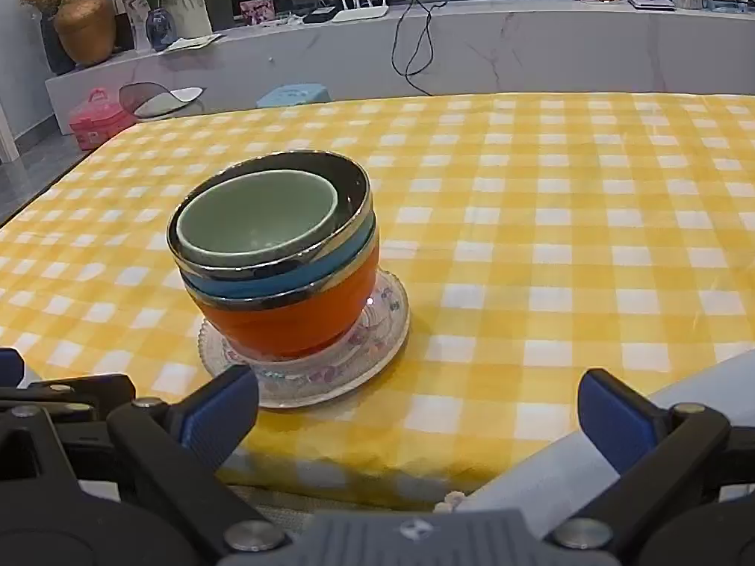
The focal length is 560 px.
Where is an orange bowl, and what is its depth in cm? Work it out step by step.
Pixel: (302, 329)
Endpoints: (217, 329), (372, 289)
Span in pixels = sqrt((372 - 217)^2 + (329 - 289)^2) = 160 px
True span: about 9.5 cm
Distance from the camera = focal length * true span / span in pixels = 560 * 9.5 / 160 = 33.2 cm
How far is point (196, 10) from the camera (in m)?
2.08
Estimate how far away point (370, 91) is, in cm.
195.4
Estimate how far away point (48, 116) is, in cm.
241.1
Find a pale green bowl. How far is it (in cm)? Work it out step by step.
Pixel: (256, 218)
Endpoints: (177, 237), (337, 198)
Span in pixels = sqrt((337 - 177)^2 + (237 - 198)^2) = 165 px
True span: about 9.7 cm
Distance from the camera = focal length * true span / span in pixels = 560 * 9.7 / 165 = 32.9 cm
